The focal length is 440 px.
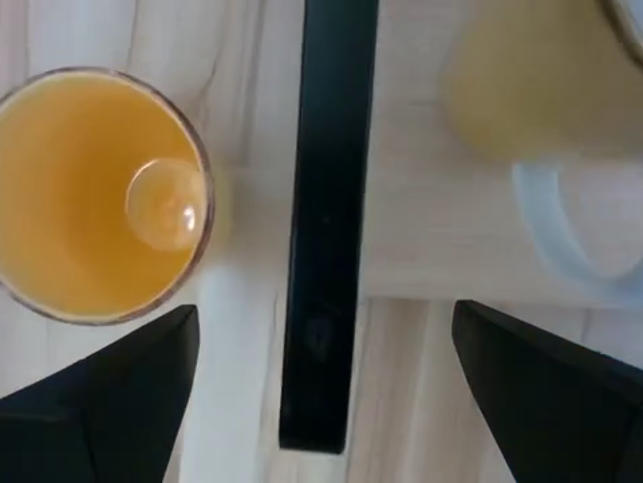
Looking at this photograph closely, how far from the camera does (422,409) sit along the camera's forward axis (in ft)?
0.830

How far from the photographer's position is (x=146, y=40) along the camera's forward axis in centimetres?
23.2

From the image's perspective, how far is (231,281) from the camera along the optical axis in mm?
243

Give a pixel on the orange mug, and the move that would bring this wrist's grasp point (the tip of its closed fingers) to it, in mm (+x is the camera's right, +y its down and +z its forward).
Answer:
[86, 195], offset (-104, -41, 73)

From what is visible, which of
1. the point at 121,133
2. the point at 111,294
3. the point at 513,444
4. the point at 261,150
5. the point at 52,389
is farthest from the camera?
the point at 261,150

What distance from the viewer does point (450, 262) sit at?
9.74 inches

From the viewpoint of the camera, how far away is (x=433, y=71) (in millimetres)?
193

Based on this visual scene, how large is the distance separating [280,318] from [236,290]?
0.030 meters

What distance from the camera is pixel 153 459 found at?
0.078 m

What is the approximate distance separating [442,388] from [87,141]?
0.222 meters

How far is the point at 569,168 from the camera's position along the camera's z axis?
0.199 metres

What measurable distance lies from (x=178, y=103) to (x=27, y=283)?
0.435 ft

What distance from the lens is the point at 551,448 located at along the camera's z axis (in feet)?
0.250

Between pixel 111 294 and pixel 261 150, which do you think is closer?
pixel 111 294

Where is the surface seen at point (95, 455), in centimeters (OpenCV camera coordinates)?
(-3.2, 3.0, 5.8)

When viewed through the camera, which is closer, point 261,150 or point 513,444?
point 513,444

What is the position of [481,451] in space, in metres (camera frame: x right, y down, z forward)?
(0.092, 0.121, 0.256)

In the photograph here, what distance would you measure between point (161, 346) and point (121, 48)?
0.213m
